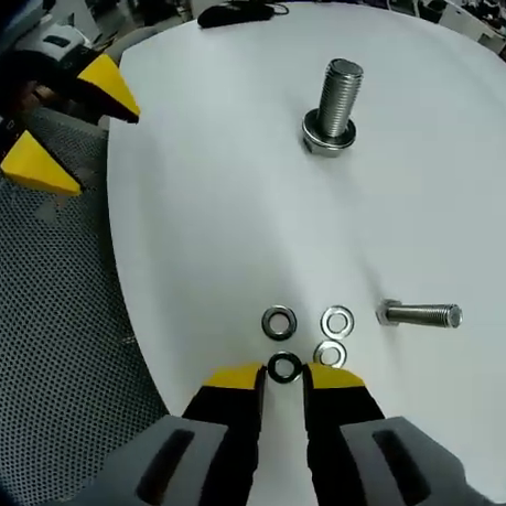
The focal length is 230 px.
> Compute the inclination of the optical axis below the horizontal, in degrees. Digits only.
76
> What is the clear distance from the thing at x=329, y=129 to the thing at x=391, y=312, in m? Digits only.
0.09
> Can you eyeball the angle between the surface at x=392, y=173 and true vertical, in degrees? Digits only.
90
